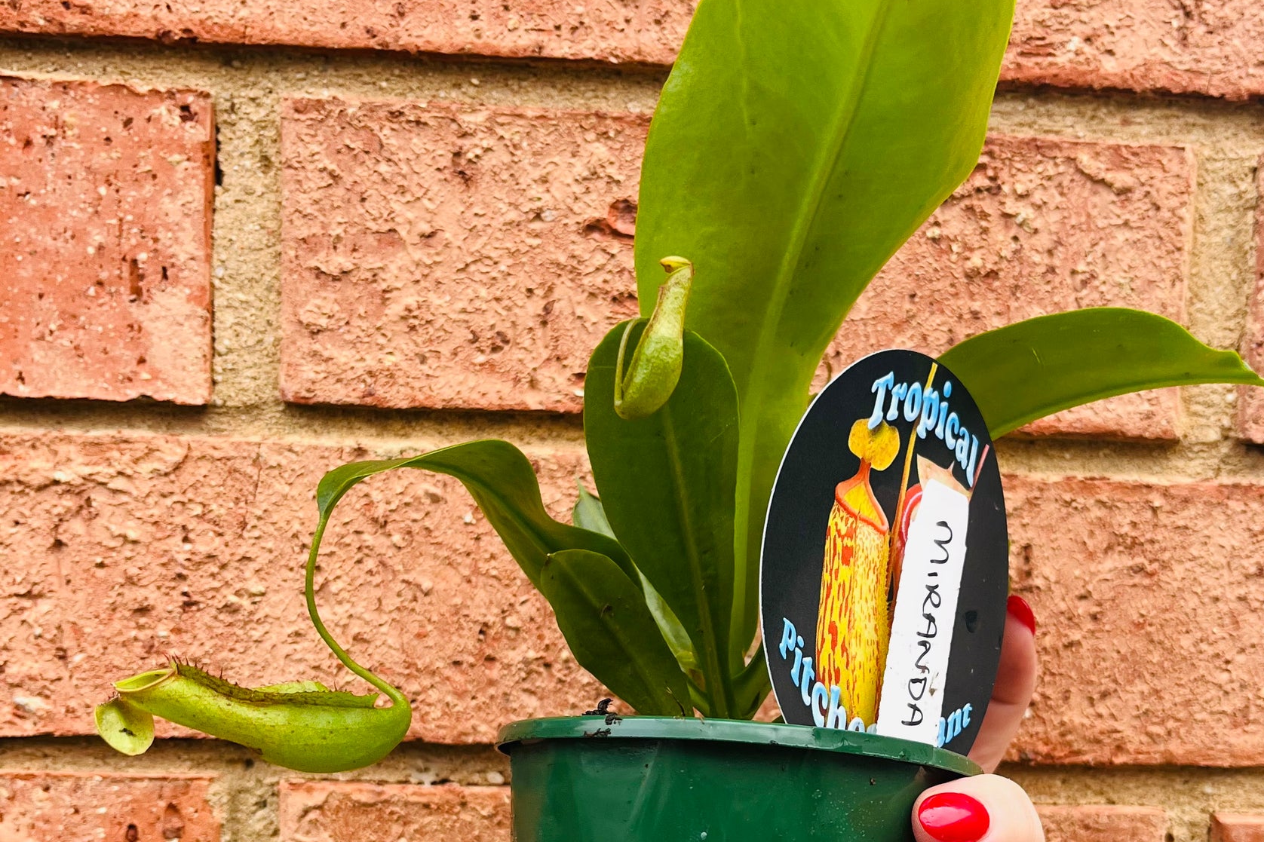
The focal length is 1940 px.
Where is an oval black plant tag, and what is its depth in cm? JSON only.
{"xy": [885, 555], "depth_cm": 40.3}
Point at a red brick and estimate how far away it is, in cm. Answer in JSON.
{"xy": [566, 252], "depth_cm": 51.0}
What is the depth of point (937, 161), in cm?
39.6
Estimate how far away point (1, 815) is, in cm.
49.8
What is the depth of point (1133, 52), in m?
0.520
